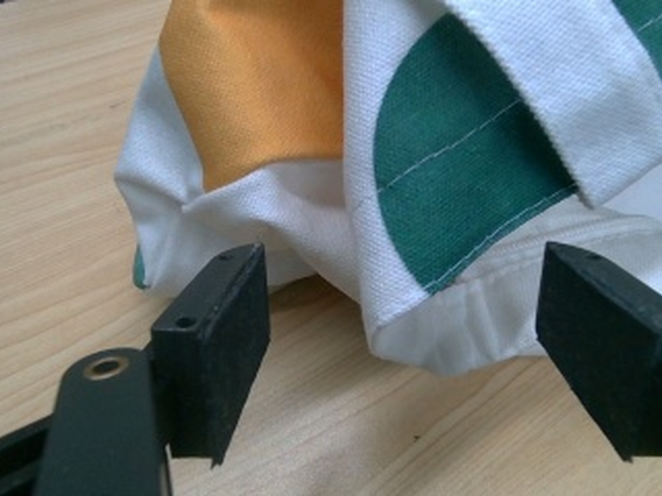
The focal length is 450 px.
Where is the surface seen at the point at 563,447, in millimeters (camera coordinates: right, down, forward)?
(86, 74, 159)

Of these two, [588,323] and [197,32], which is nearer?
[588,323]

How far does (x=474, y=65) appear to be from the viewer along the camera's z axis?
0.095 metres

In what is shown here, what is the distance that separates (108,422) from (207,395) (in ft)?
0.054

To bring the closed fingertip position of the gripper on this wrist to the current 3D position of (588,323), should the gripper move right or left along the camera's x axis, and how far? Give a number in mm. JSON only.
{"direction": "right", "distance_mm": 32}

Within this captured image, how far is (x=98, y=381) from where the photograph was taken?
2.53 inches

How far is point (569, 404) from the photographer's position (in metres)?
0.169

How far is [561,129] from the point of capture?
9.0 cm

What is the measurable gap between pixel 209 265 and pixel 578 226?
0.135 metres

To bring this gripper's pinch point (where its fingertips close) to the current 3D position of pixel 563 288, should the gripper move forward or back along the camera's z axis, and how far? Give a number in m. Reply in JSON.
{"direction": "back", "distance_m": 0.022}

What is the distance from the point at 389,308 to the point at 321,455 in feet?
0.302

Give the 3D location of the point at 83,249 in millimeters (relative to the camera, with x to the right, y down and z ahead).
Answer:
(-122, 1, 230)

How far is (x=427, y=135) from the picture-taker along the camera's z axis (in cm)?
9.7

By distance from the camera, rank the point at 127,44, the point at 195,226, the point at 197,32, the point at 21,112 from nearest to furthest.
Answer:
the point at 197,32 < the point at 195,226 < the point at 21,112 < the point at 127,44

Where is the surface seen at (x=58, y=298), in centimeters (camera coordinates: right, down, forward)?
(-12.4, 2.3, 21.2)

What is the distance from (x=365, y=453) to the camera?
6.41 inches

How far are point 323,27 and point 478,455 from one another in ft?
0.504

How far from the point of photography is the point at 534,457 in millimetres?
158

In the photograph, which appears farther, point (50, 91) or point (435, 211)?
point (50, 91)

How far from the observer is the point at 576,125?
0.295 ft

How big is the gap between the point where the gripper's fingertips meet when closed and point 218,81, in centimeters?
7.3

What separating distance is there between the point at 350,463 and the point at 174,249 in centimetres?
10.0

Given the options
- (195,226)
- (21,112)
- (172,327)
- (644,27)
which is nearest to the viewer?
(172,327)

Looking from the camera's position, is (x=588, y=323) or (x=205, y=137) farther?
(x=205, y=137)

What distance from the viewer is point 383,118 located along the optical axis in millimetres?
98

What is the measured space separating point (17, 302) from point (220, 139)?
5.95 inches

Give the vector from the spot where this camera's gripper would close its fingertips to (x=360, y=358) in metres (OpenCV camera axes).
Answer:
(-0.004, 0.038, 0.073)
